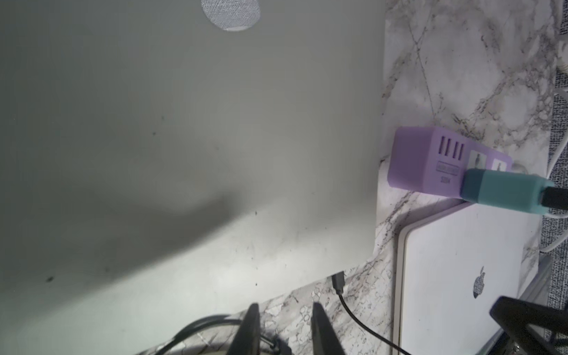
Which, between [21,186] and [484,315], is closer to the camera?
[21,186]

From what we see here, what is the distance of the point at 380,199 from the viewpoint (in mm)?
193

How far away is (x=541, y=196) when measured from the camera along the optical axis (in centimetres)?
16.8

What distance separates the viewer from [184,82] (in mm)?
95

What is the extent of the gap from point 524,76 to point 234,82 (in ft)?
1.251

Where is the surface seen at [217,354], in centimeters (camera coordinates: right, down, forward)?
(-3.8, 9.5, 13.1)

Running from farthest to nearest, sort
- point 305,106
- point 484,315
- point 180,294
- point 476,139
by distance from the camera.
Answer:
point 484,315 → point 476,139 → point 305,106 → point 180,294

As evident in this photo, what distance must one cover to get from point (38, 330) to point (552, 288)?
32.33 inches

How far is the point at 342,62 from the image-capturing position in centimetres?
13.8

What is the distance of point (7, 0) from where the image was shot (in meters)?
0.068

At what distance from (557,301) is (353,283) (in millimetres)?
667

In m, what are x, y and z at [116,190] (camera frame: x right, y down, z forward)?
(-0.064, 0.005, 0.088)

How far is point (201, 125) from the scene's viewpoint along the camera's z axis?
0.333 feet

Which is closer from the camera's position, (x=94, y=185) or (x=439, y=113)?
(x=94, y=185)

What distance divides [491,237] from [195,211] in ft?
1.165

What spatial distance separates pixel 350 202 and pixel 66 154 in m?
0.145

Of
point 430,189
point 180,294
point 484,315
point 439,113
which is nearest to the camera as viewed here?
point 180,294

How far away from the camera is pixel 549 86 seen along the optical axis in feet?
1.178

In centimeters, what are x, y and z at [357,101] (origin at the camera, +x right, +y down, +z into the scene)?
(4.6, -4.4, 14.9)

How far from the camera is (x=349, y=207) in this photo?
0.159 m

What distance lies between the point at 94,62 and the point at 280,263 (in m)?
0.118

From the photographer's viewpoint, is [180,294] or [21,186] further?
[180,294]

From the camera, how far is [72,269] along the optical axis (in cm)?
8.4
